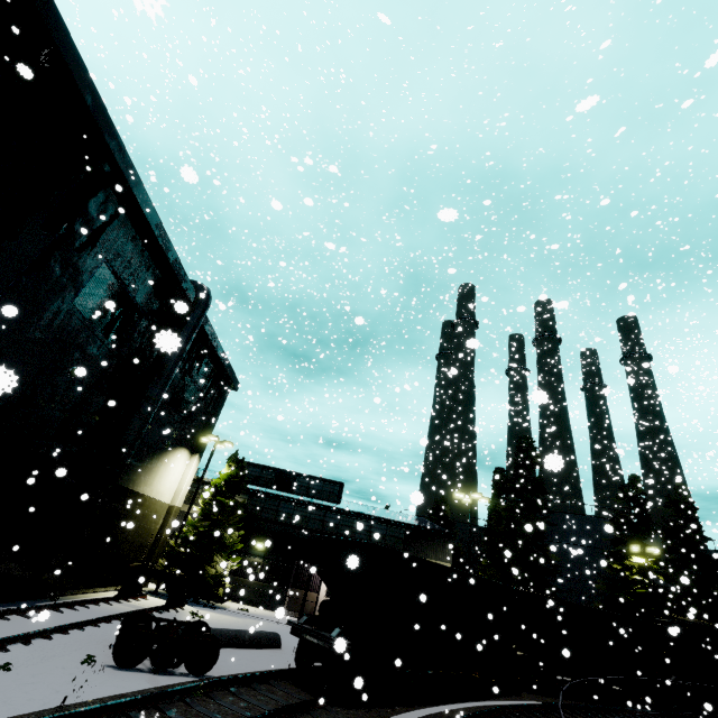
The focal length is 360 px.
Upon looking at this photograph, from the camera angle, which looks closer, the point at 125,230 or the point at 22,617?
the point at 22,617

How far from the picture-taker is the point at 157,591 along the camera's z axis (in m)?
22.4

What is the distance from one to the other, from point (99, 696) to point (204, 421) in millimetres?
21820

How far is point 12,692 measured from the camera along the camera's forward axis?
7473 millimetres

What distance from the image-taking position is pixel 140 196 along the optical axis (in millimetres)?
15445

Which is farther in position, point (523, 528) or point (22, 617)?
point (523, 528)

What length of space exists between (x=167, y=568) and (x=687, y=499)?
44882mm

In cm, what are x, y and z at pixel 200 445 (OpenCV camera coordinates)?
(-1238, 678, 2800)

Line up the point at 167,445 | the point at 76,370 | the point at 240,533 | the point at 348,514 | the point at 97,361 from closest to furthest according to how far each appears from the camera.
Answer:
the point at 76,370
the point at 97,361
the point at 167,445
the point at 240,533
the point at 348,514

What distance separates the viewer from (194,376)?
2559cm

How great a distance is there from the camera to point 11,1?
10.0 meters

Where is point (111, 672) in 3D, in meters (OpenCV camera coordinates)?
(-6.57, 8.33, 9.54)

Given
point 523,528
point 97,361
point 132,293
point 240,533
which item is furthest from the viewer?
point 523,528

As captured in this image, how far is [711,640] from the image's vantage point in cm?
2377

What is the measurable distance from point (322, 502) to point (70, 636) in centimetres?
2176

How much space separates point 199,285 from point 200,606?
1932 cm

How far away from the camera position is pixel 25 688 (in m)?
7.77

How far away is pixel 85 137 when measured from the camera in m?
12.2

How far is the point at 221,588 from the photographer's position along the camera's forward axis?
2436 cm

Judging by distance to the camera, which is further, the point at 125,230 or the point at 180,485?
the point at 180,485

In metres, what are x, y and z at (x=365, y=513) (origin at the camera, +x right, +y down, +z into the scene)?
(0.51, 12.77, 29.72)

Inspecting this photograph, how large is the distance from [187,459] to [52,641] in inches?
682

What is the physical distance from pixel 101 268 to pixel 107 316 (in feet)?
7.25
